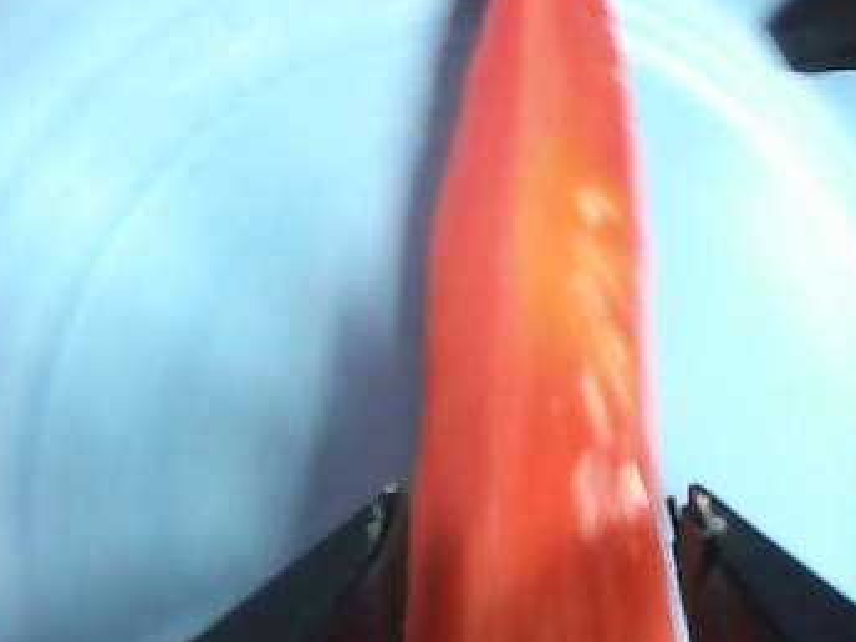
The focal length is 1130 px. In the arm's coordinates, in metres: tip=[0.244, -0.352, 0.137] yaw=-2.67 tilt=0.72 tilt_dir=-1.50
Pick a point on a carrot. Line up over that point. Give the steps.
Carrot: pixel (531, 521)
Going straight down, the gripper lands at: (496, 580)
Offset right in the picture ≈ 0.005 m
Offset up in the picture ≈ 0.008 m
Picture right, in the arm's axes = (cos(yaw), sin(yaw)) = (cos(-2.67), sin(-2.67)) = (-0.891, -0.454)
Picture up, in the arm's axes = (-sin(yaw), cos(yaw)) = (0.454, -0.891)
Move = offset right * picture right + offset up * picture up = 0.005 * (-0.891, -0.454) + 0.008 * (0.454, -0.891) = (-0.001, -0.009) m
Target = tip + move = (0.244, -0.352) + (-0.001, -0.009) = (0.243, -0.361) m
Length of the move = sqrt((-0.001)^2 + (-0.009)^2) = 0.009 m
Already lined up (within 0.02 m)? 0.009 < 0.02, so yes
